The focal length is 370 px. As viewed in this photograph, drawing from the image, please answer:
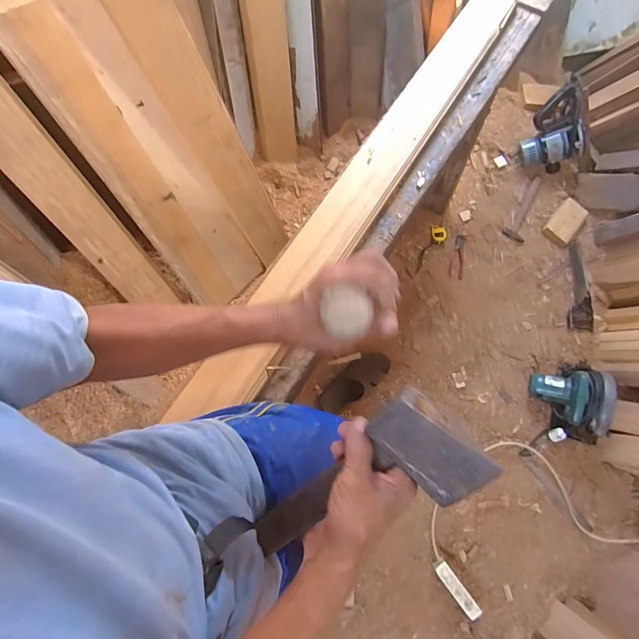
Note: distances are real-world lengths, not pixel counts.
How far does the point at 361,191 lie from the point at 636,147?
138.9 centimetres

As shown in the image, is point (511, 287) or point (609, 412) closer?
point (609, 412)

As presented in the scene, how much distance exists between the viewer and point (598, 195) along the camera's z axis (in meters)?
1.426

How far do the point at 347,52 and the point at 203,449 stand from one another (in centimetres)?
132.7

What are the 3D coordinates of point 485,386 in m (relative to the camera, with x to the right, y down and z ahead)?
(0.562, 0.227, 1.261)

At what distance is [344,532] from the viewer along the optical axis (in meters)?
0.338

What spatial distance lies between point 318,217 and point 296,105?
69.9 centimetres

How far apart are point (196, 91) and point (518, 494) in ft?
4.544

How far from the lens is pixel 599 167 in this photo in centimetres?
144.2

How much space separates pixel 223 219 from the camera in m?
0.929

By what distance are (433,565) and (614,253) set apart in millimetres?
1255

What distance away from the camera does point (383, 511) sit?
13.61 inches

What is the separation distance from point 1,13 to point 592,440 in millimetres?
1694

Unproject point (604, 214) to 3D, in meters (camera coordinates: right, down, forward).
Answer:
(1.085, -0.400, 1.417)

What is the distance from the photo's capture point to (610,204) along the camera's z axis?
1400 mm

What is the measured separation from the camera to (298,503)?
45.1 centimetres

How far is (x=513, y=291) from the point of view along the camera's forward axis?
1377 millimetres

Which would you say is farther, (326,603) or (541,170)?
(541,170)

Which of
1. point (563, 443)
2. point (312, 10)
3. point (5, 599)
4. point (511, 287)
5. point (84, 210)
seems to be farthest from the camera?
point (511, 287)

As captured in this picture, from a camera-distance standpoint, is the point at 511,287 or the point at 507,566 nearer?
the point at 507,566

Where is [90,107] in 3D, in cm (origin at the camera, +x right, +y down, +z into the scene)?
(-41.8, -38.7, 67.9)

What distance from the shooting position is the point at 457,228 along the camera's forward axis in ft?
4.733

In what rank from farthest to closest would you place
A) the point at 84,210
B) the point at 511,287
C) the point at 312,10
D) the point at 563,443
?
1. the point at 511,287
2. the point at 563,443
3. the point at 312,10
4. the point at 84,210
